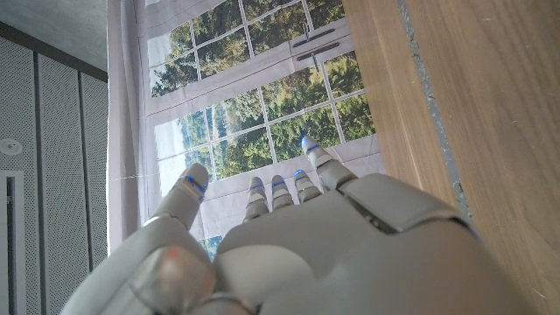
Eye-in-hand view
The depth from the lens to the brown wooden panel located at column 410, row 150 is 13.6 inches.
